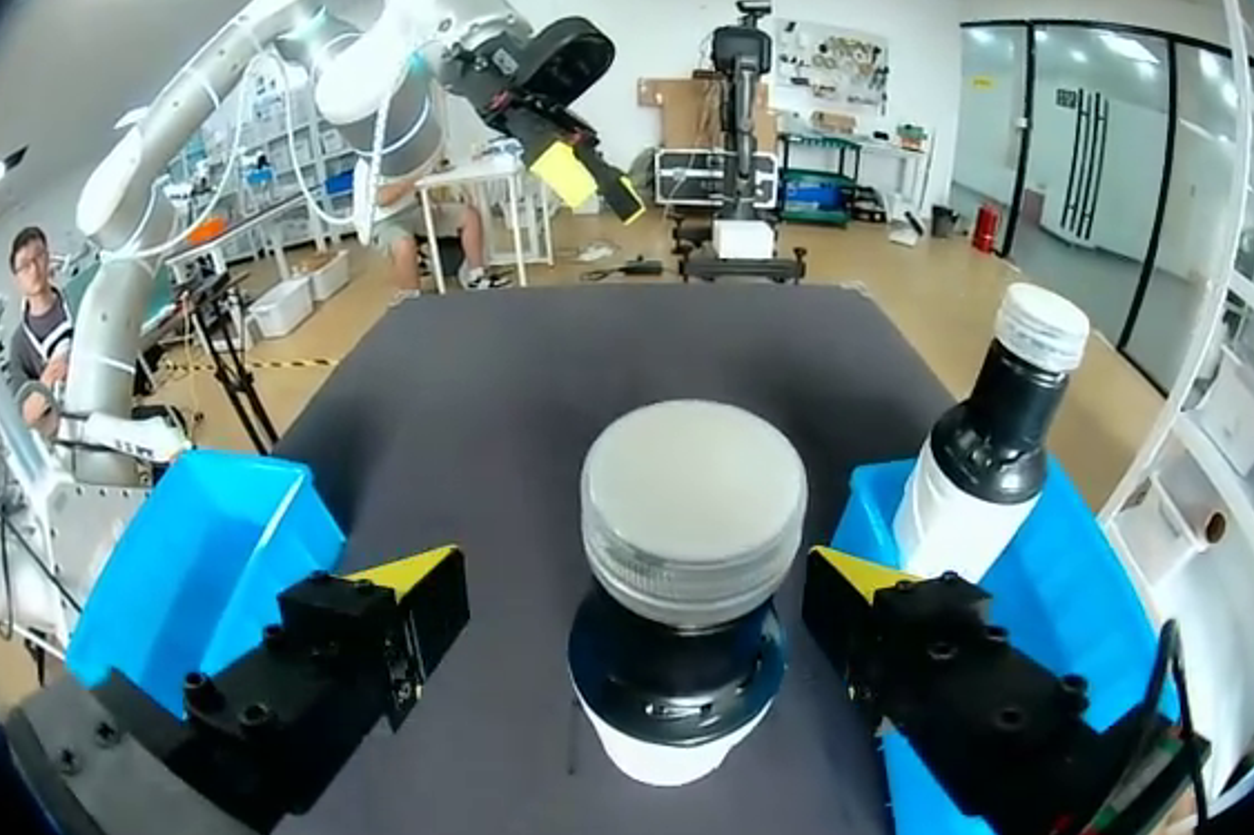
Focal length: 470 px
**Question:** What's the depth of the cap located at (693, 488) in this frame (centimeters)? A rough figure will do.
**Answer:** The camera is 8cm from the cap located at (693, 488).

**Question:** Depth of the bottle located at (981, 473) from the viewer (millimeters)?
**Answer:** It's roughly 156mm from the lens.

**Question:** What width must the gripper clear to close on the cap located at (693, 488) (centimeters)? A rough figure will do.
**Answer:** Probably around 4cm.

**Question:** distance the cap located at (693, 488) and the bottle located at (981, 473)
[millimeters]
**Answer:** I'd say 151mm.

